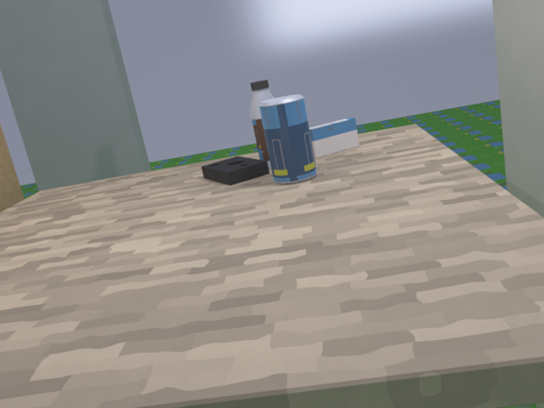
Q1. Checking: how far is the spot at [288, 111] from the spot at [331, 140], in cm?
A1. 20.5 cm

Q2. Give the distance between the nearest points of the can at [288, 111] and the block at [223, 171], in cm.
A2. 5.1 cm

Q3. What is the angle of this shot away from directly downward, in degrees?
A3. 75°

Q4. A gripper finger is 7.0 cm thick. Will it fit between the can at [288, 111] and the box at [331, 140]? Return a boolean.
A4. true

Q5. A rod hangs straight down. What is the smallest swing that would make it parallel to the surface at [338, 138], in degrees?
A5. 0°

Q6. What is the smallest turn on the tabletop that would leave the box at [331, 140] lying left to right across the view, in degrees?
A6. 25°

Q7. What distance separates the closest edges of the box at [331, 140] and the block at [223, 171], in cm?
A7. 9.8 cm

